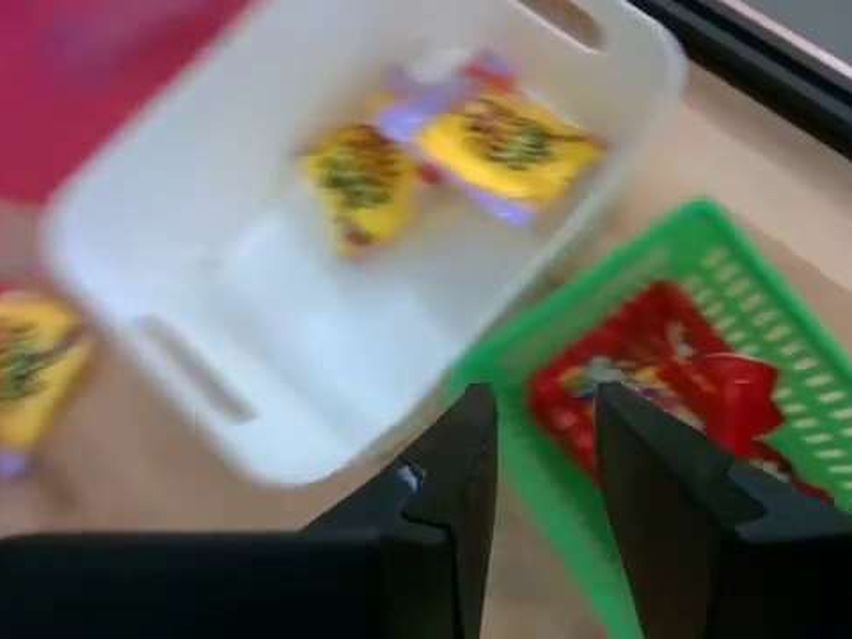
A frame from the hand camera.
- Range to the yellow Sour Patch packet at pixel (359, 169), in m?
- 0.253 m
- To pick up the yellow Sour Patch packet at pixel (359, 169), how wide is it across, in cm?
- 4.3 cm
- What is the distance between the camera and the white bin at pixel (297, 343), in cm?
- 25.6 cm
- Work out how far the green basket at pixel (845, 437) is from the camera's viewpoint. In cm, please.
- 20.6 cm
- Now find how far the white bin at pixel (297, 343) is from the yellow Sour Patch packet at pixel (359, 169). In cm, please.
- 8.2 cm
